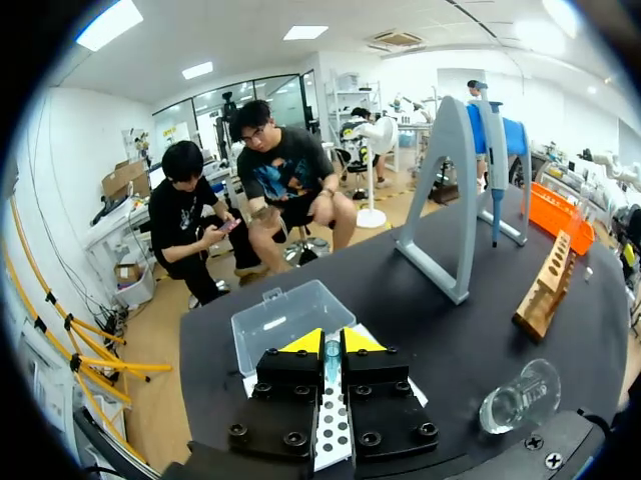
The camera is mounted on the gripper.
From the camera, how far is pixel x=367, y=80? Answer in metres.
Roughly 3.70m.
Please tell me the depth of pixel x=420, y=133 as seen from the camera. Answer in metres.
Roughly 3.51m.
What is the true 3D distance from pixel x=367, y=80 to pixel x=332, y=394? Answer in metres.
Roughly 5.46m.
